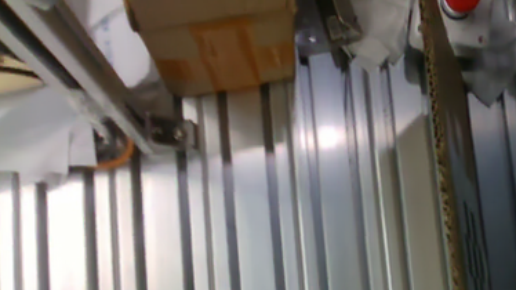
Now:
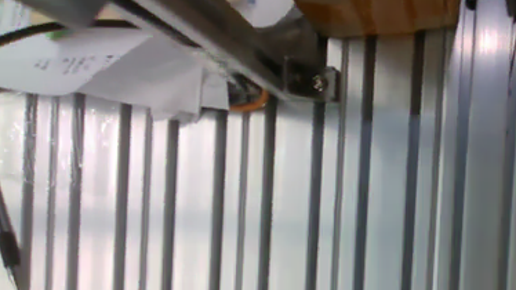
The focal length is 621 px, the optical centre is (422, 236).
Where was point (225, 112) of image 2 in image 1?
[92, 171]
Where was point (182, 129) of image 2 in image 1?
[50, 193]
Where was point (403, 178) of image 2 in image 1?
[267, 208]
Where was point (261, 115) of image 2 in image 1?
[126, 171]
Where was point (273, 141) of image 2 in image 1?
[142, 192]
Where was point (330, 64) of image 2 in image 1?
[187, 118]
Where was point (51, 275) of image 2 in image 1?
out of view
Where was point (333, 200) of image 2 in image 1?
[205, 236]
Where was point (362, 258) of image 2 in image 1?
[239, 283]
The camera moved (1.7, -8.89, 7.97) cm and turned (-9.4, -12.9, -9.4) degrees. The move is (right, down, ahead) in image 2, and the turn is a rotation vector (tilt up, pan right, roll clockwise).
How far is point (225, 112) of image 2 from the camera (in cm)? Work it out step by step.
Same point in image 1: (92, 171)
Lens distortion: small
Without the rotation = (92, 171) rotated by (9.4, 12.9, 9.4) degrees = (268, 35)
Shift in y = 35 - 112 = -77 px
Pixels from centre = 35 - 236 = -201 px
Depth = (focal length * move down - pixels from centre * move ahead) / shift = (621 * (-8.89) - (-201) * 7.97) / (-77) = (-5520.69 - (-1601.97)) / (-77) = -3918.72 / (-77) = 50.9 cm
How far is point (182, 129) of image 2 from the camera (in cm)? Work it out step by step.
Same point in image 1: (50, 193)
Lens distortion: small
Without the rotation = (50, 193) rotated by (9.4, 12.9, 9.4) degrees = (230, 52)
Shift in y = 52 - 129 = -77 px
Pixels from centre = 52 - 236 = -184 px
Depth = (focal length * move down - pixels from centre * move ahead) / shift = (621 * (-8.89) - (-184) * 7.97) / (-77) = (-5520.69 - (-1466.48)) / (-77) = -4054.21 / (-77) = 52.7 cm
